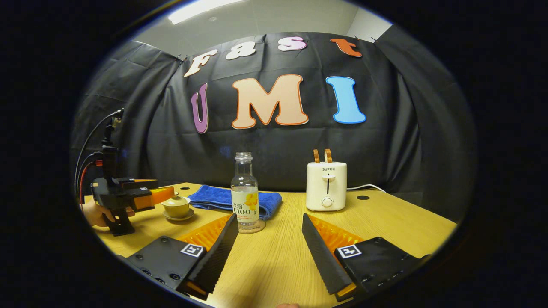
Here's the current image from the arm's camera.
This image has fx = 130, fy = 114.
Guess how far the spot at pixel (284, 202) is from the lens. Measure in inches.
19 in
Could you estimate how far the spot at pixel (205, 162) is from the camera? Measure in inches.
27 in
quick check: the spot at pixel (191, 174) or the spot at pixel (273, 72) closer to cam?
The spot at pixel (273, 72)
